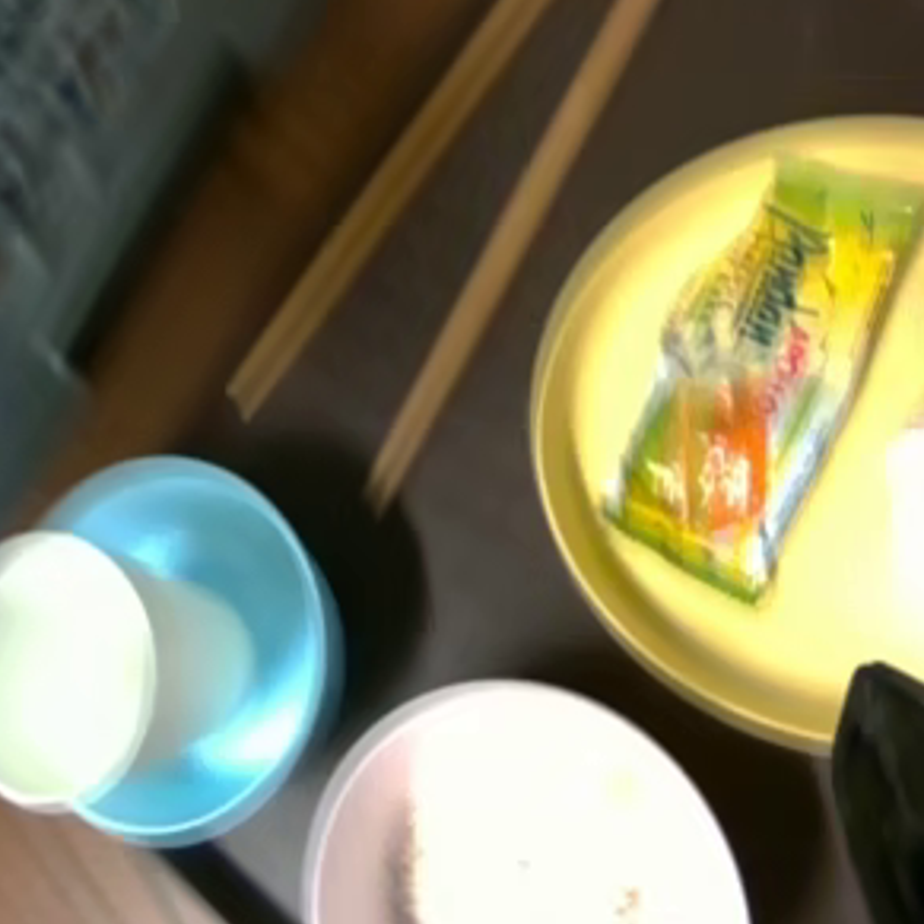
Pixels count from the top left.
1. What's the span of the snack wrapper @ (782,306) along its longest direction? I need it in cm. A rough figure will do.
14 cm
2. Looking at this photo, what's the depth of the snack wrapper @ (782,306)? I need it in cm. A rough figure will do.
32 cm
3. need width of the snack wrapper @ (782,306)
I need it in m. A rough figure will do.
0.06 m
